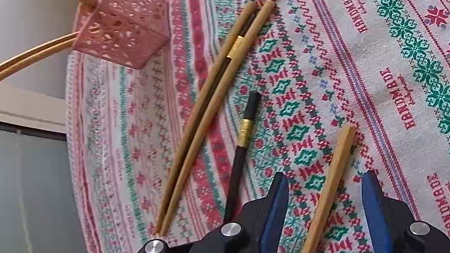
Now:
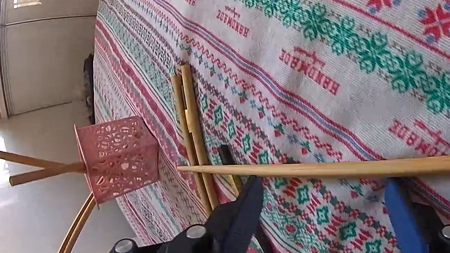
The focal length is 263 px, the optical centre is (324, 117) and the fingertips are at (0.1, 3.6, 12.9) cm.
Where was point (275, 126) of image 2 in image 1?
[337, 116]
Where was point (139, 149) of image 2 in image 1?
[149, 30]
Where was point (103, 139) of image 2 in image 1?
out of view
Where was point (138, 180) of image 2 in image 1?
[124, 56]
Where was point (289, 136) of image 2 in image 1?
[343, 131]
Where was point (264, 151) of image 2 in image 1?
[304, 127]
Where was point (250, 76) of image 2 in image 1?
[338, 62]
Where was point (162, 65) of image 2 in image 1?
out of view
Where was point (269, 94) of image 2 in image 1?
[349, 88]
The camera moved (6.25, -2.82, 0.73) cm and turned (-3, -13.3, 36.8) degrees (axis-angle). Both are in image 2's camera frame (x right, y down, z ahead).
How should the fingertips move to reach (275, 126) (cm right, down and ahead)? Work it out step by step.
Match in image 1: (337, 116)
Lens distortion: small
Corrected for the turn = (337, 116) rotated by (3, 13.3, -36.8) degrees = (388, 75)
Parallax in x = 388 - 275 = 113 px
Pixels from centre = 388 - 324 = 64 px
Depth = (focal length × move right - pixels from centre × move ahead) / parallax = (263 × 6.25 - 64 × 0.73) / 113 = (1643.75 - 46.72) / 113 = 1597.03 / 113 = 14.1 cm
Right of the camera = (x - centre x) × depth / focal length = (275 - 324) × 14.1 / 263 = -2.6 cm
Down from the camera = (y - centre y) × depth / focal length = (126 - 117) × 14.1 / 263 = 0.5 cm
Offset = (right, down, depth) - fingertips = (-2.6, 0.5, 14.1) - (0.1, 3.6, 12.9) = (-2.7, -3.1, 1.2) cm
Would closing now pinch that exact spot? no
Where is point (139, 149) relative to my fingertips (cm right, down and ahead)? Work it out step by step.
Match in image 1: (149, 30)
Lens distortion: too large to triangulate
Estimated depth ≈ 23.9 cm
Right of the camera ≈ -20.8 cm
Down from the camera ≈ 3.6 cm
Offset = (right, down, depth) - fingertips = (-20.8, 3.6, 23.9) - (0.1, 3.6, 12.9) = (-20.9, 0.0, 11.0) cm
Would closing now pinch that exact spot? no
